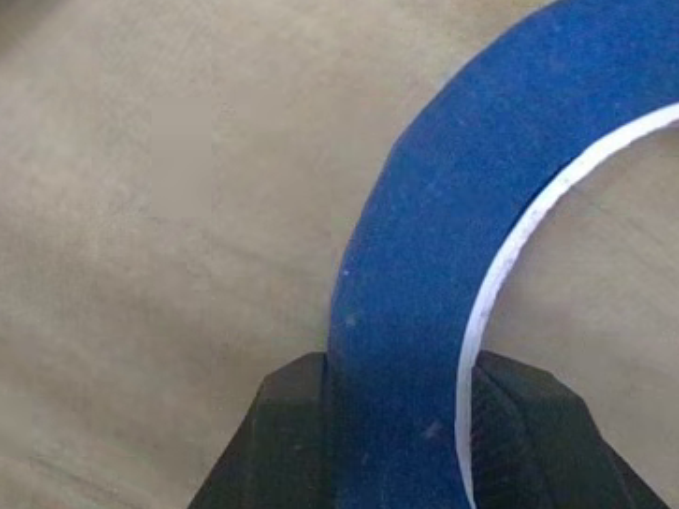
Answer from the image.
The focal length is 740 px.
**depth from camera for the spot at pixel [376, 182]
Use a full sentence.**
The estimated depth of the spot at pixel [376, 182] from the camera is 10.6 cm.

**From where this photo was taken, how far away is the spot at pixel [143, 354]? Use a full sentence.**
The z-distance from the camera to the spot at pixel [143, 354] is 10.5 cm.

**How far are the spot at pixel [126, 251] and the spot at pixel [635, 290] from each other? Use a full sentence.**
The real-world distance between the spot at pixel [126, 251] and the spot at pixel [635, 290] is approximately 7.3 cm.

